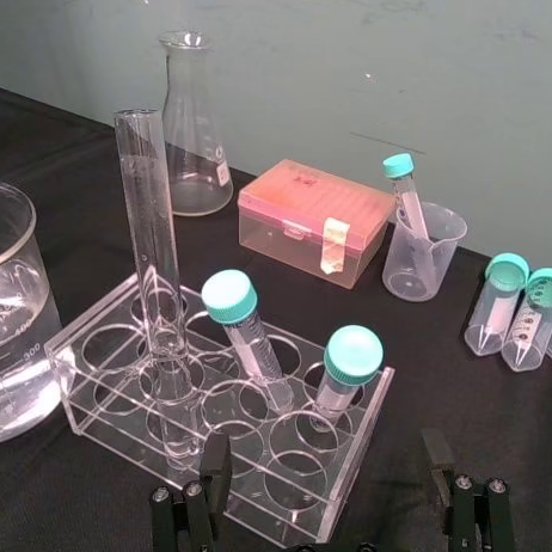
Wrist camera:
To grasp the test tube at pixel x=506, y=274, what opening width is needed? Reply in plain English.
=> In reality, the test tube at pixel x=506, y=274 is 3.1 cm wide.
